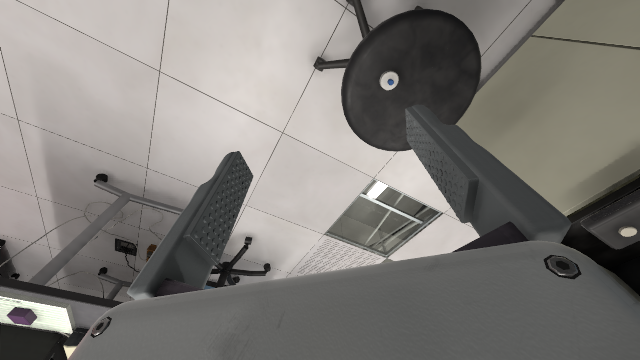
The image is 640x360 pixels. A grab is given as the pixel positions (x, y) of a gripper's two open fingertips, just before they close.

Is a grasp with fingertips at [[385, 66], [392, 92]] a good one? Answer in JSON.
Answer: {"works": true}

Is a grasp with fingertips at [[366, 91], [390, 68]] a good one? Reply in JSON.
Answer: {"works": false, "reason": "slips"}

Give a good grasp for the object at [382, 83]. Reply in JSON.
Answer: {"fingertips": [[378, 91], [398, 69]]}

